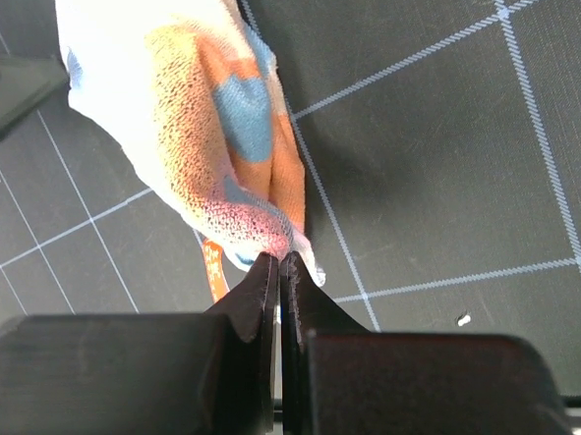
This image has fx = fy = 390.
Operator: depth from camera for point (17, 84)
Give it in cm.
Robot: 22.9 centimeters
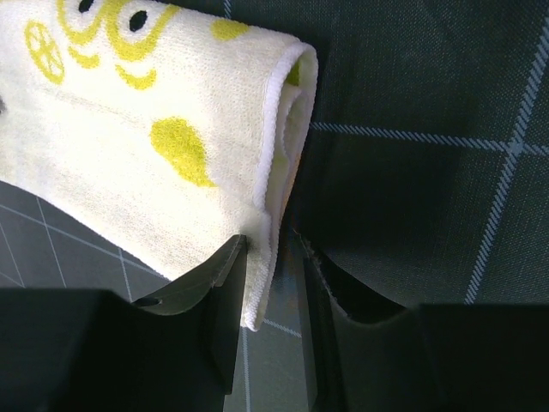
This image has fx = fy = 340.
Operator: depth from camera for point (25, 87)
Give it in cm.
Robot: 19.6 centimeters
